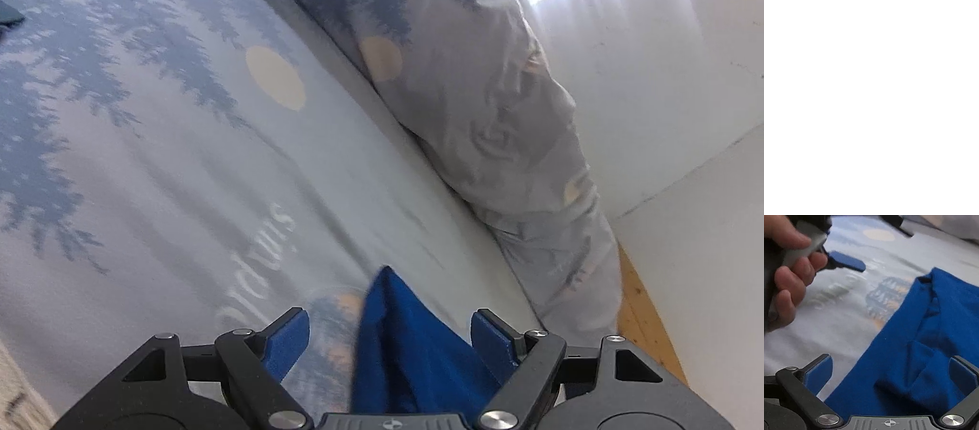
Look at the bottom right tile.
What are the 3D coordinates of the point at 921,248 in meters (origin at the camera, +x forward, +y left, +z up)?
(0.438, -0.107, 0.161)

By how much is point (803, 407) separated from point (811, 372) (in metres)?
0.033

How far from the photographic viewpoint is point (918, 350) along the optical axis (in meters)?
0.202

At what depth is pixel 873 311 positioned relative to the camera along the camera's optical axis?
0.770ft

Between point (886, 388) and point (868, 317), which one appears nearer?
point (886, 388)

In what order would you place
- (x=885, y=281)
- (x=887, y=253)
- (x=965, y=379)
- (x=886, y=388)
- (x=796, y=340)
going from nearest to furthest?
(x=965, y=379), (x=886, y=388), (x=796, y=340), (x=885, y=281), (x=887, y=253)

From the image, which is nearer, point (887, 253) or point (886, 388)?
point (886, 388)

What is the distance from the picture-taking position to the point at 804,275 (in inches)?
6.00

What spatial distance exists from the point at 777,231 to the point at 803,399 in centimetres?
11.5

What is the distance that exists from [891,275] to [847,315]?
119mm

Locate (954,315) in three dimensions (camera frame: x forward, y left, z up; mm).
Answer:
(256, -104, 8)

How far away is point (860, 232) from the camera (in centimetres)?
44.0

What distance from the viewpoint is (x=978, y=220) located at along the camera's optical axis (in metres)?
0.543

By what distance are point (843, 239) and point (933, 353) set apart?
0.292 m

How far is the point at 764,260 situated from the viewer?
132mm

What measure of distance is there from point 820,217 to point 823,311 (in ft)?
0.307

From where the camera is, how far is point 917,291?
286 millimetres

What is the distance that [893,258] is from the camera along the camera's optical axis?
14.17 inches

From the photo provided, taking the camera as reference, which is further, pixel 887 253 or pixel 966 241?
pixel 966 241

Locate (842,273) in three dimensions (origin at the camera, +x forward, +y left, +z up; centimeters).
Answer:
(28.3, 4.0, 6.5)

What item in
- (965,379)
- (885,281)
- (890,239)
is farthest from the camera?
(890,239)

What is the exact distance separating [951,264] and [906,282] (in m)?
0.163

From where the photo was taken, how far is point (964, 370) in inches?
4.21
